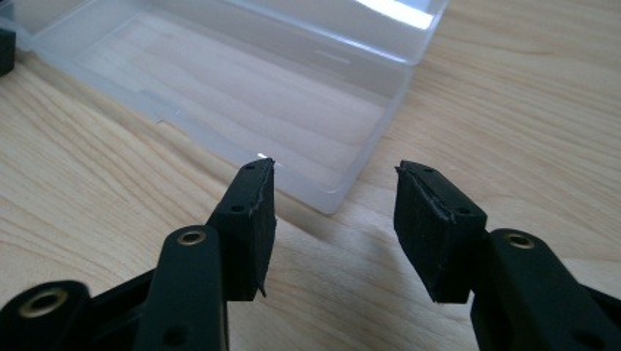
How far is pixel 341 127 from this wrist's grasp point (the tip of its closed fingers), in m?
0.04

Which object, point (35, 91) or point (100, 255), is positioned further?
point (35, 91)

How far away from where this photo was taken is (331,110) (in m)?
0.15

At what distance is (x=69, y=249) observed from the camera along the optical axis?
12.1 centimetres

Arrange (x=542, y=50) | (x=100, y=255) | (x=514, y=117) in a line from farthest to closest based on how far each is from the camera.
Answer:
(x=542, y=50)
(x=514, y=117)
(x=100, y=255)

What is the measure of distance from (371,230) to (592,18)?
187mm

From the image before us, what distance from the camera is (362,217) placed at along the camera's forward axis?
12.4 cm

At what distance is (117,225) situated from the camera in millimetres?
125

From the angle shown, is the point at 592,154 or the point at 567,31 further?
the point at 567,31

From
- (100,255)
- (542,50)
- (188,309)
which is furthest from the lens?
(542,50)

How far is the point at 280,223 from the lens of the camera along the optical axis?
124 mm

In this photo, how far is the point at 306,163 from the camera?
13.7cm

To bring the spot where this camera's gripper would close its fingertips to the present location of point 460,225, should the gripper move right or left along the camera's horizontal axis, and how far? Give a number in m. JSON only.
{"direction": "right", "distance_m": 0.024}

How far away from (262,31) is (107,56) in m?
0.09

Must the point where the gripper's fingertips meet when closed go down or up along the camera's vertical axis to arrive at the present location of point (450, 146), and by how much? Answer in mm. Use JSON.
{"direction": "up", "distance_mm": 19}

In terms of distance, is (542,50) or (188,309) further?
(542,50)

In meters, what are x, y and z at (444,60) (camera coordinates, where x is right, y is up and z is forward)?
(0.071, 0.061, 0.167)

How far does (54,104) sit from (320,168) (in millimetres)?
140

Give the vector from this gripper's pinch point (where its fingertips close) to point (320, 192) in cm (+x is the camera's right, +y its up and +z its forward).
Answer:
(-0.5, 0.0, 1.8)

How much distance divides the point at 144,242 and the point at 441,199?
0.11 m

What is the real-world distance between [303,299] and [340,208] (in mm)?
37

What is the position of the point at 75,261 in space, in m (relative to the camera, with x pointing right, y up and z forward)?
(-0.088, -0.032, 0.119)

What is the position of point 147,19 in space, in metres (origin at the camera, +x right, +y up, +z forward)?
(-0.100, 0.095, 0.193)

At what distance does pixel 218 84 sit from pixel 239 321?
0.11m

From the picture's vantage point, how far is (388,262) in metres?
0.12

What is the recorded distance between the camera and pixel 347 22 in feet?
0.61

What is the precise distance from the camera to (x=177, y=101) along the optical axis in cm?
15.8
